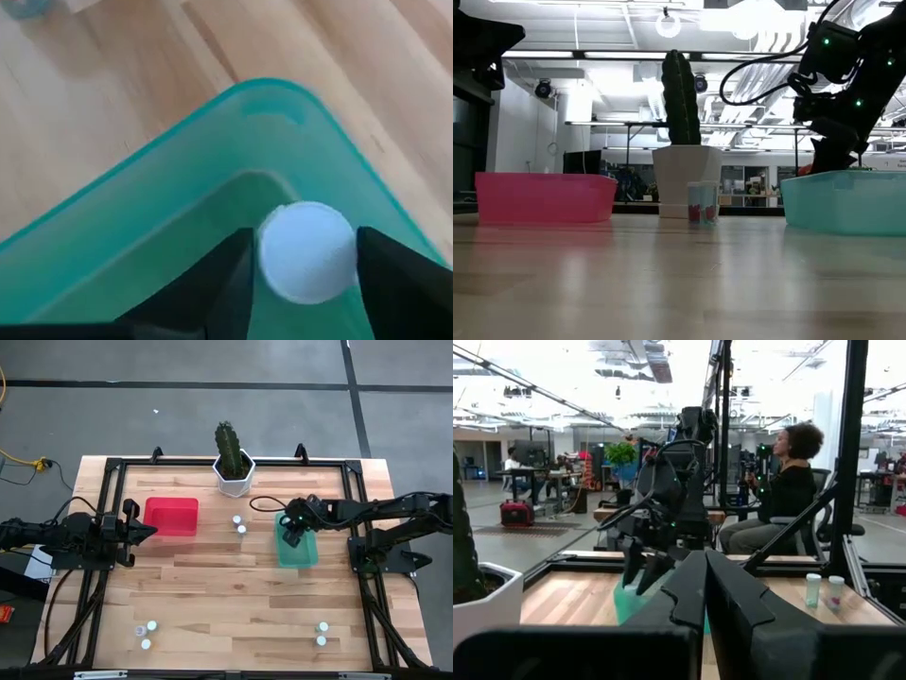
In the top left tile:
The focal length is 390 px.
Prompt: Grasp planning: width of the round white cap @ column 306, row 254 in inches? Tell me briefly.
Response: Probably around 1.0 in.

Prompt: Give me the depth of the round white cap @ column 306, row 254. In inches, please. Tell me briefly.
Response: 3.7 in or so.

